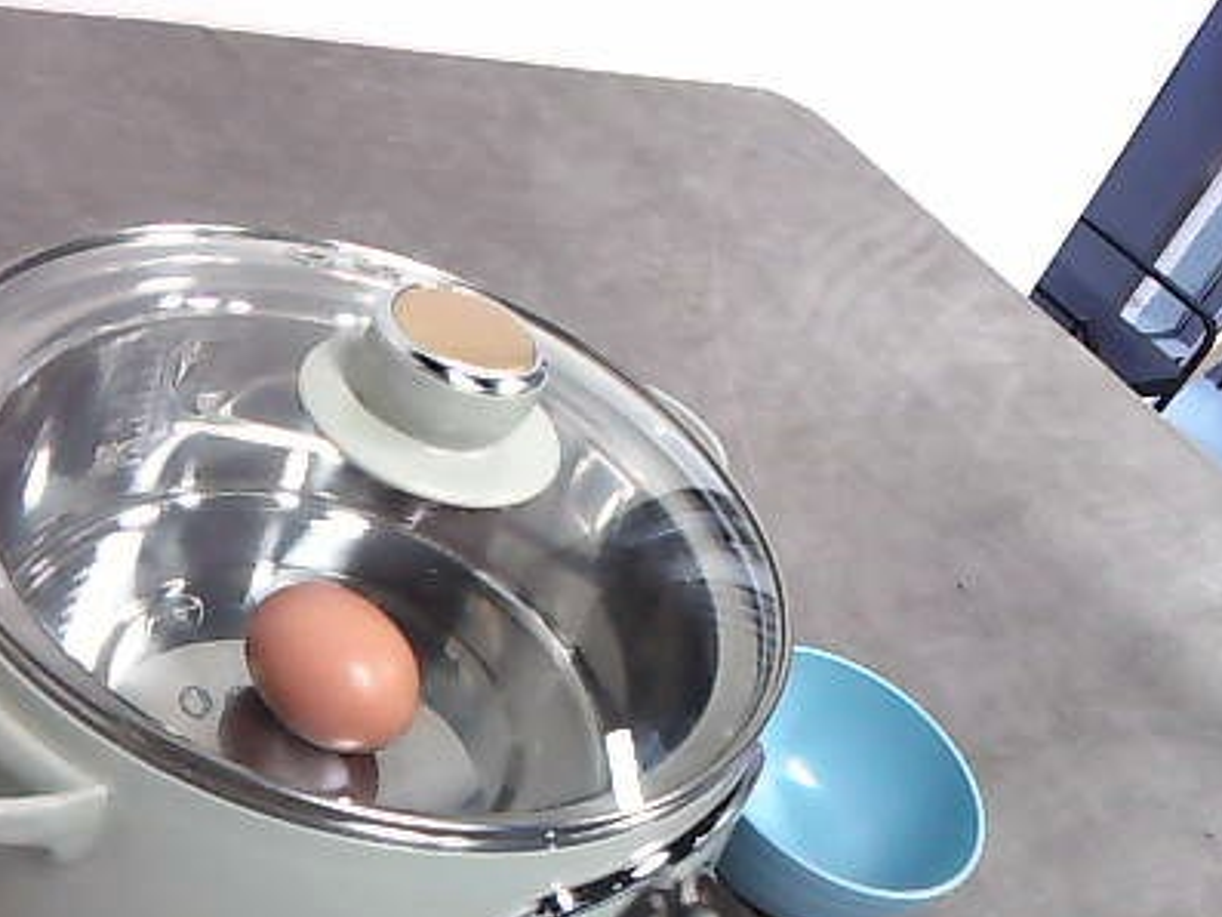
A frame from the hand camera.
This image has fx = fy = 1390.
The true width of the egg at 333,666 is 5 cm.
